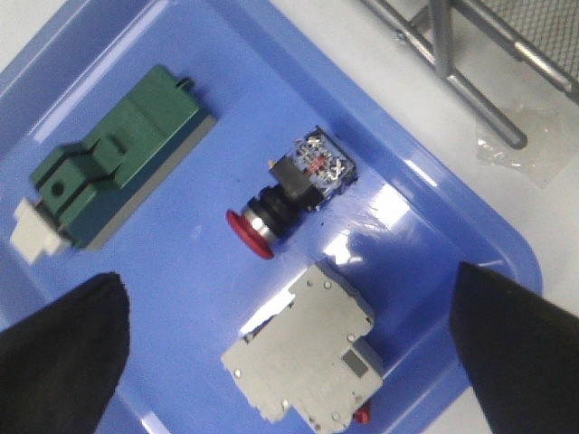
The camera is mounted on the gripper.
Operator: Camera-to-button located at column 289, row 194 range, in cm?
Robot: 25.2 cm.
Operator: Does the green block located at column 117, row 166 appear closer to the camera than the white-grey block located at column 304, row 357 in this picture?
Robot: No.
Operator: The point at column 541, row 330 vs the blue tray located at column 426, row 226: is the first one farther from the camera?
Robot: No.
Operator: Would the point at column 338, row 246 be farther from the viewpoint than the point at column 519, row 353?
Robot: Yes.
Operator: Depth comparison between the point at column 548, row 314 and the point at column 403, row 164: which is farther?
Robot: The point at column 403, row 164.
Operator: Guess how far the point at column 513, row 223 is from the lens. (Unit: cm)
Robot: 25.4 cm.
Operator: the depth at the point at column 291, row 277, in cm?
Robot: 27.6 cm.
